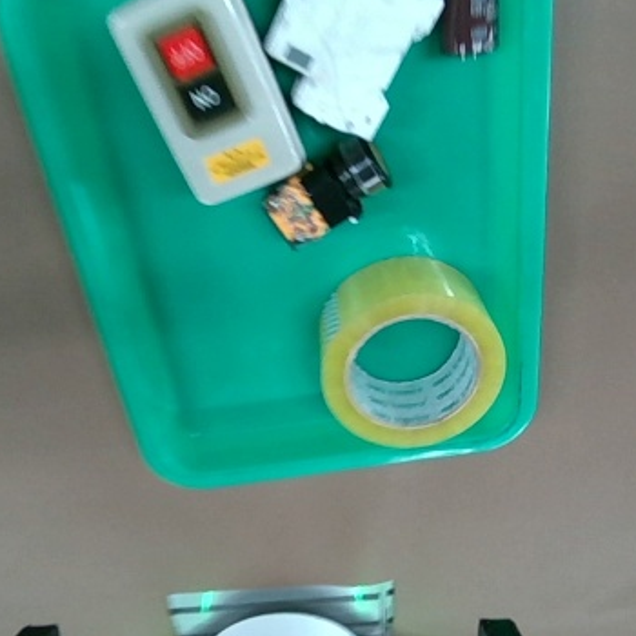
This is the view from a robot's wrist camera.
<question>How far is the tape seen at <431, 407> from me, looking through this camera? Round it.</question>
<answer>45 cm</answer>
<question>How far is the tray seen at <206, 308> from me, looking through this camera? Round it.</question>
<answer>44 cm</answer>
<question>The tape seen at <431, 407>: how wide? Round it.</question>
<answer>11 cm</answer>
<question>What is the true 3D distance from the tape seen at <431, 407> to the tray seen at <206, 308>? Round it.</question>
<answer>16 cm</answer>
